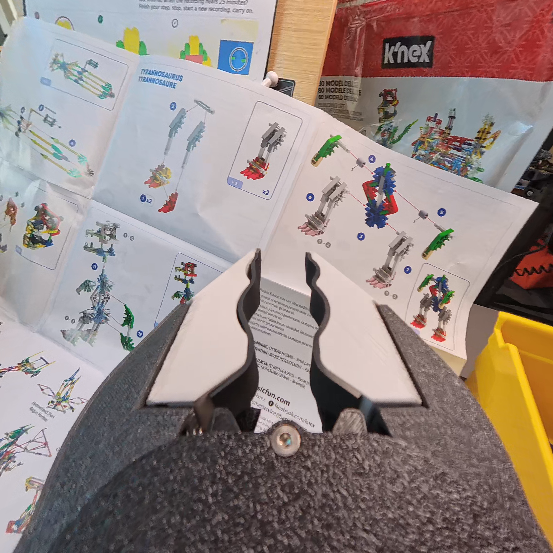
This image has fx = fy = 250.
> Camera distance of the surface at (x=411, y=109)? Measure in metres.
Around 0.241 metres.
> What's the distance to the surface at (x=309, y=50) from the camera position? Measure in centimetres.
20.3 centimetres.
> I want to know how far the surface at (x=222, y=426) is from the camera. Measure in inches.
Roughly 2.3 inches.
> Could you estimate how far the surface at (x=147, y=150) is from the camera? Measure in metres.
It's 0.232 metres away.
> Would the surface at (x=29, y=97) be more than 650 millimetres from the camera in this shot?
no
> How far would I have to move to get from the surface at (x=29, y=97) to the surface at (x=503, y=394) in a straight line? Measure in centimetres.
48.2 centimetres
